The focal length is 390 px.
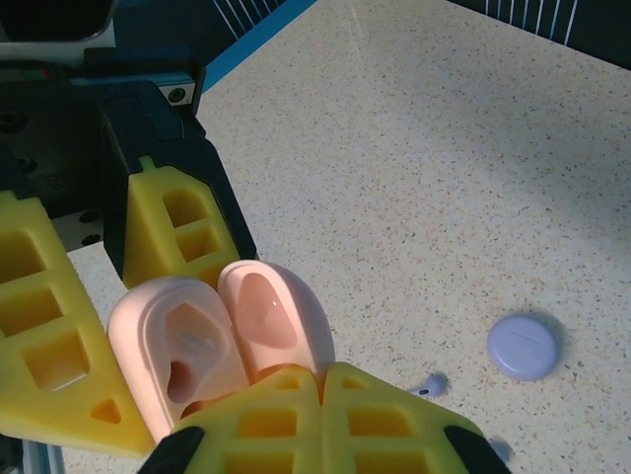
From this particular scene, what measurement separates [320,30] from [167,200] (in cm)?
57.8

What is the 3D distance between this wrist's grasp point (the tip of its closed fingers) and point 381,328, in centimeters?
26.8

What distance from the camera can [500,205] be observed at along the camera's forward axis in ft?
1.189

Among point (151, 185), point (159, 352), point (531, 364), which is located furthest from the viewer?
point (531, 364)

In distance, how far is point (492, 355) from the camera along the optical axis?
0.971 feet

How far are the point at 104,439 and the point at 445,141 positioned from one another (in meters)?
0.412

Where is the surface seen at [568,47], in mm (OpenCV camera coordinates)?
(272, -209, 414)

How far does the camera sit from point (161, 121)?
0.106 meters

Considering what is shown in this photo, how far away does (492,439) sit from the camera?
28.5 centimetres

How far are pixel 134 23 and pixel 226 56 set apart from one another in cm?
14.7

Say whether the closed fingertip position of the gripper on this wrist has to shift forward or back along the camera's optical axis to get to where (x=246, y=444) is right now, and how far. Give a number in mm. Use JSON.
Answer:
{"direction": "back", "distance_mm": 34}

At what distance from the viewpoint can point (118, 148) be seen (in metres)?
0.097

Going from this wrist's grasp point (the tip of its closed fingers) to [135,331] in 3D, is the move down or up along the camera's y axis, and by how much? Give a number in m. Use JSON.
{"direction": "up", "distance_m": 0.017}

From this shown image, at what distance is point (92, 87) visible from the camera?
0.100 m

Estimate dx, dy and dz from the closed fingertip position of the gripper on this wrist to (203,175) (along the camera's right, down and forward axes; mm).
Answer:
(-33, -53, 14)

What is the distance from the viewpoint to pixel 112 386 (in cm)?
8.2

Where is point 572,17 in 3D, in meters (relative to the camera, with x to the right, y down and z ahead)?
(0.263, -0.230, 0.393)

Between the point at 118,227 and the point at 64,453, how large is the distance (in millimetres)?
434

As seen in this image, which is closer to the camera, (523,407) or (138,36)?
(523,407)

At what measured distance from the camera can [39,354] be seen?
77mm

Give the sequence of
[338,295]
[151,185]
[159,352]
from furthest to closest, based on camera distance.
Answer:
[338,295] → [151,185] → [159,352]

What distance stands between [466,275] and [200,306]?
0.306m

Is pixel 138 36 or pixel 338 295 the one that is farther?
pixel 138 36

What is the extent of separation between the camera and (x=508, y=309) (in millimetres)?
320

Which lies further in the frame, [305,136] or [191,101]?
[305,136]

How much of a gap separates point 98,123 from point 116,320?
5.5 centimetres

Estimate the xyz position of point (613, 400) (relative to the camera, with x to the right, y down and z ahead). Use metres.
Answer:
(0.210, 0.113, 0.270)
